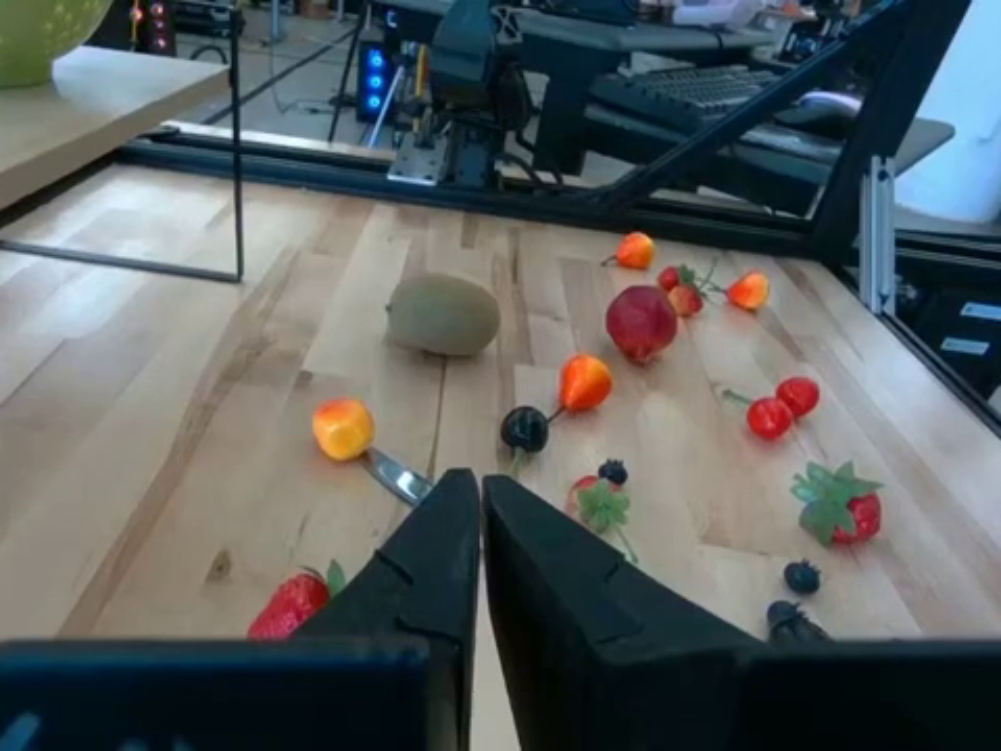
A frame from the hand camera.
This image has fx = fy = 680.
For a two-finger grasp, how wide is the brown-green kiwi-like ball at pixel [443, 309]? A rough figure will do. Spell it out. sixty-nine millimetres
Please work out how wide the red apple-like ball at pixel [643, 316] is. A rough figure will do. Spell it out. forty-two millimetres
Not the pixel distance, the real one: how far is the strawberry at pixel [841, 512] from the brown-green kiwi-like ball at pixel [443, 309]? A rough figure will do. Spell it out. two hundred thirty-nine millimetres
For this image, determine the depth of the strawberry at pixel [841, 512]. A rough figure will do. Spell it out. three hundred twenty-five millimetres
